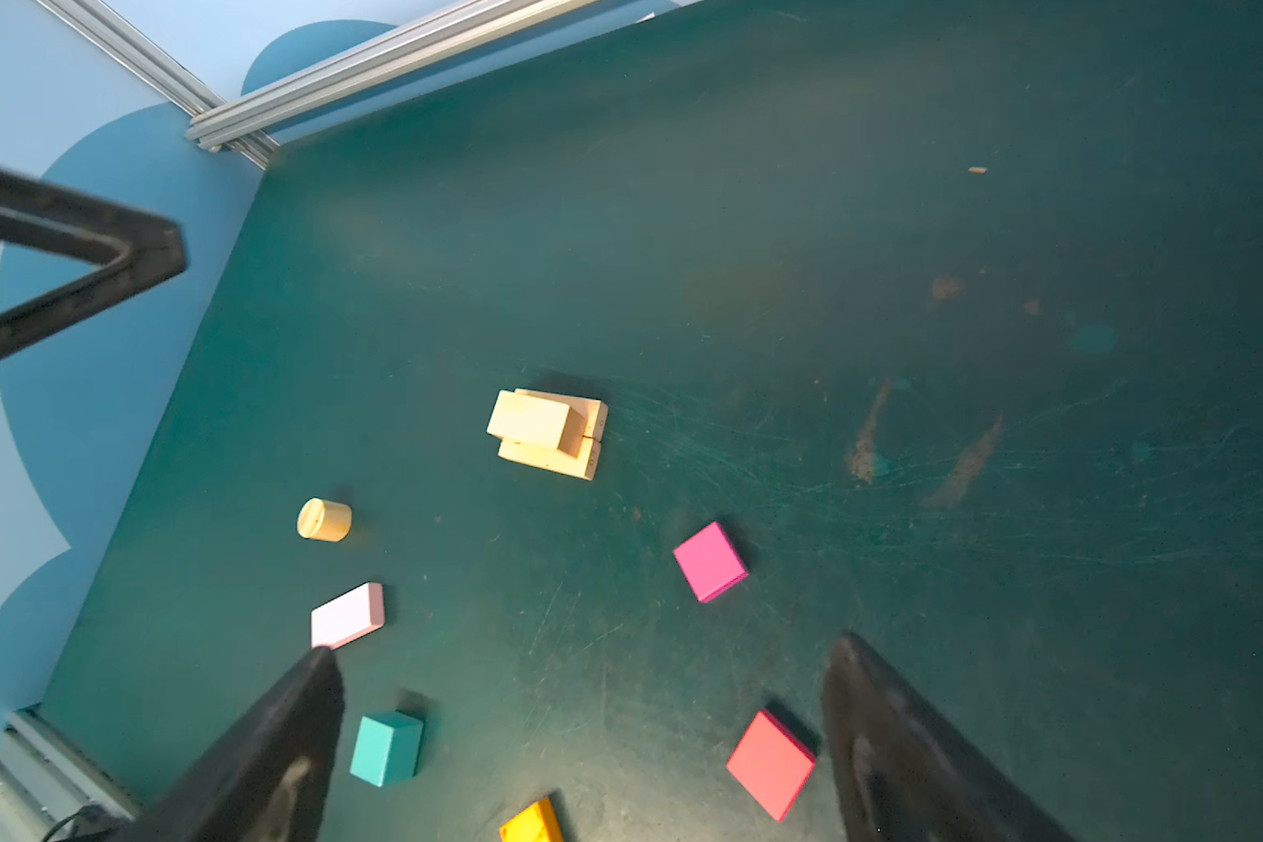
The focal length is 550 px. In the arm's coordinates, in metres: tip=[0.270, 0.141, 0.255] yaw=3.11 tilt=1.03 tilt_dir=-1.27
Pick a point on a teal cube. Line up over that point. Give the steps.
Teal cube: pixel (386, 752)
Going straight down, the gripper lands at: (784, 667)
Gap right in the image ≈ -0.245 m
Gap up in the image ≈ -0.044 m
Image right, in the arm's axes = (cos(yaw), sin(yaw)) = (cos(3.11), sin(3.11)) = (-1.000, 0.032)
Image up, in the arm's axes = (-sin(yaw), cos(yaw)) = (-0.032, -1.000)
Move = gap right × image right + gap up × image up = -0.245 × (-1.000, 0.032) + (-0.044) × (-0.032, -1.000) = (0.246, 0.036) m
Target = tip + move = (0.270, 0.141) + (0.246, 0.036) = (0.516, 0.177) m
Distance to move = √(0.246² + 0.036²) = 0.249 m
Lined up to begin with (within 0.02 m)? 0.249 ≥ 0.02, so no
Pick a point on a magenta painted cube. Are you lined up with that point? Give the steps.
Magenta painted cube: pixel (711, 566)
Going straight down, the gripper lands at: (784, 667)
Gap right in the image ≈ -0.029 m
Gap up in the image ≈ 0.047 m
Image right, in the arm's axes = (cos(yaw), sin(yaw)) = (cos(3.11), sin(3.11)) = (-1.000, 0.032)
Image up, in the arm's axes = (-sin(yaw), cos(yaw)) = (-0.032, -1.000)
Move = gap right × image right + gap up × image up = -0.029 × (-1.000, 0.032) + 0.047 × (-0.032, -1.000) = (0.027, -0.048) m
Target = tip + move = (0.270, 0.141) + (0.027, -0.048) = (0.297, 0.093) m
Distance to move = √(0.027² + (-0.048)²) = 0.055 m
Lined up (within 0.02 m)? 0.055 ≥ 0.02, so no
